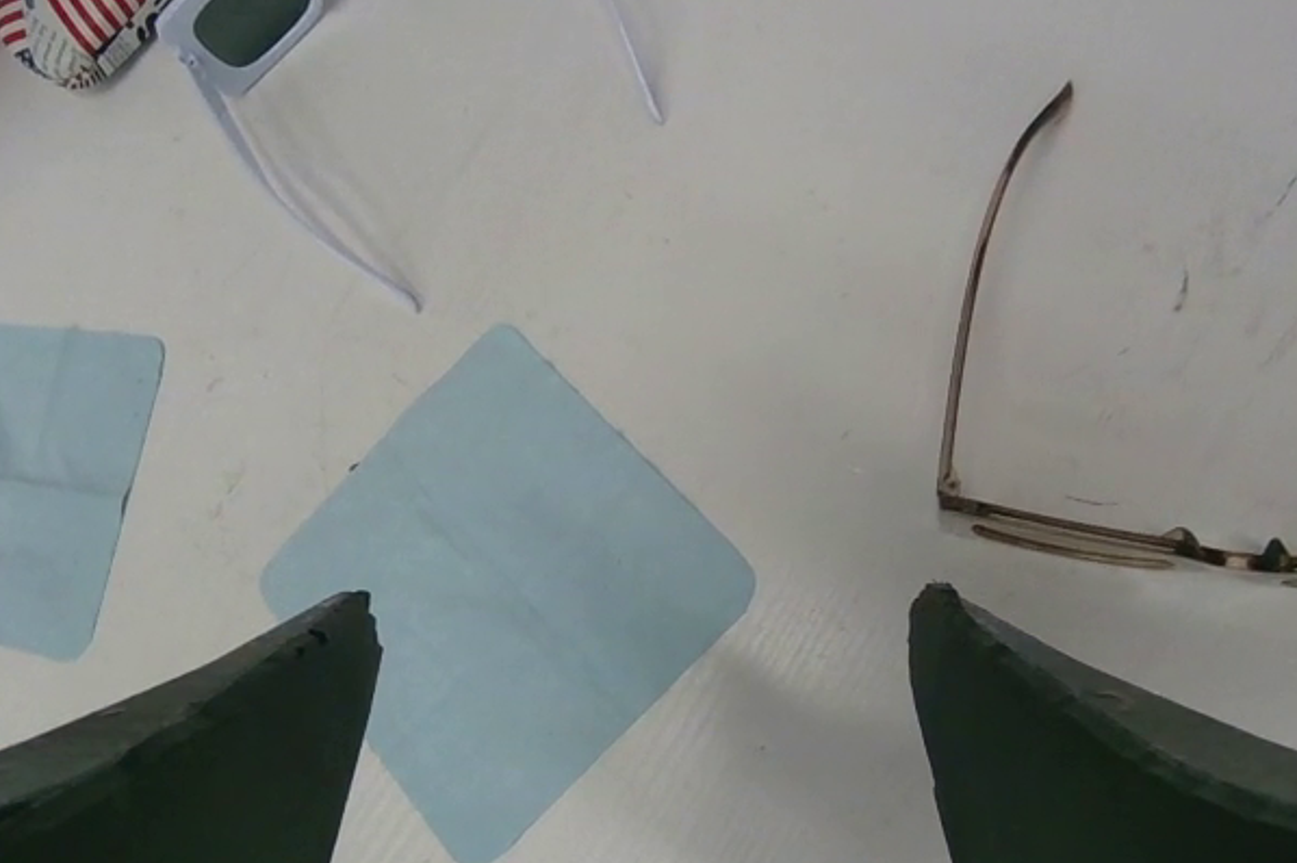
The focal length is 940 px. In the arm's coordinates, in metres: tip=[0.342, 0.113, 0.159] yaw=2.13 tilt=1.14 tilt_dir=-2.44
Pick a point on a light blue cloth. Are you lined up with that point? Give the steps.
Light blue cloth: at (554, 577)
Spot straight below the gripper: (783, 665)
Error right in the image ≈ -0.075 m
Error up in the image ≈ 0.031 m
Image right, in the arm's axes = (cos(yaw), sin(yaw)) = (cos(2.13), sin(2.13)) = (-0.531, 0.848)
Image up, in the arm's axes = (-sin(yaw), cos(yaw)) = (-0.848, -0.531)
Move = error right × image right + error up × image up = -0.075 × (-0.531, 0.848) + 0.031 × (-0.848, -0.531) = (0.014, -0.080) m
Goal = tip + move = (0.342, 0.113) + (0.014, -0.080) = (0.356, 0.033) m
Length of the move = √(0.014² + (-0.080)²) = 0.081 m
Lined up (within 0.02 m)? 0.081 ≥ 0.02, so no
